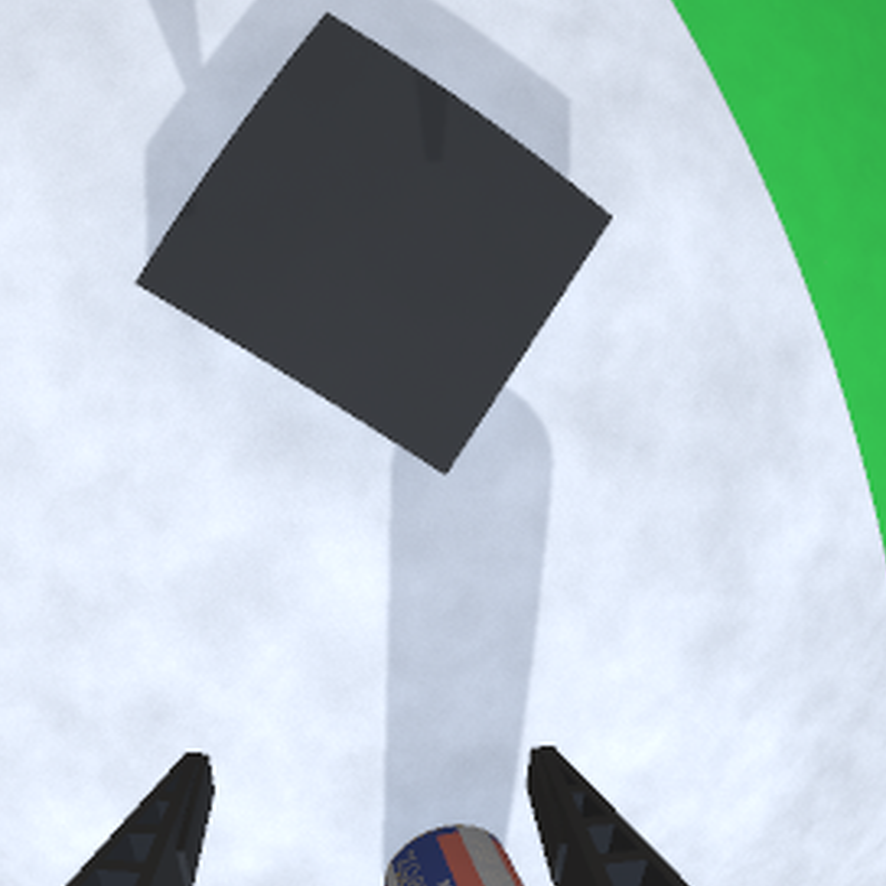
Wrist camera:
### What is the remaining forward travel for the fingers to reach the box at (376, 242)? Give it in cm.
10.2

### Aligning with the point at (529, 868). Lateral correction? Vertical correction? Give it in cm.
7.1 to the right, 15.8 down

### what's the in-plane offset to the box at (376, 242) from the tool tip's line
Give it in cm.
0.3 to the right, 9.3 up

### need to line up on the point at (356, 89), how much each way
Give it in cm.
0.2 to the left, 13.7 up

